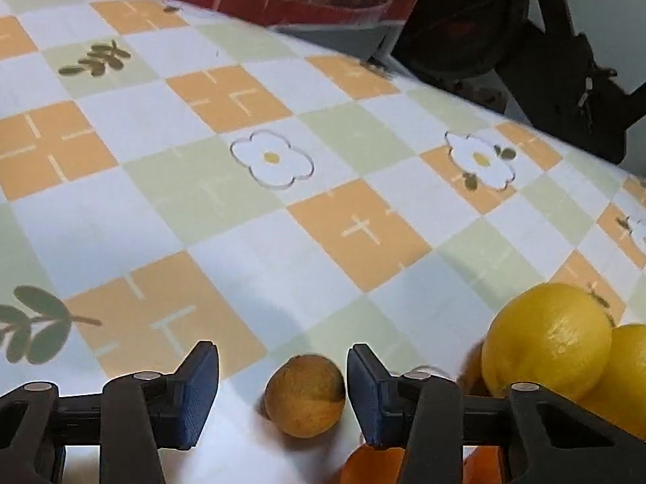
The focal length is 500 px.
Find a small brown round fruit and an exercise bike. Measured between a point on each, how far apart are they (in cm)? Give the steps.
Small brown round fruit: pixel (306, 389), depth ≈ 15.5 cm
Exercise bike: pixel (468, 26), depth ≈ 114.9 cm
Difference in the image plane ≈ 77.1 cm
Depth difference = 114.9 - 15.5 = 99.4 cm
Distance = sqrt(difference in the image plane^2 + depth difference^2) = sqrt(77.1^2 + 99.4^2) = 125.8 cm
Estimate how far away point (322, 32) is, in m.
1.039
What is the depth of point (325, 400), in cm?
15.5
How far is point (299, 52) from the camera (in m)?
0.340
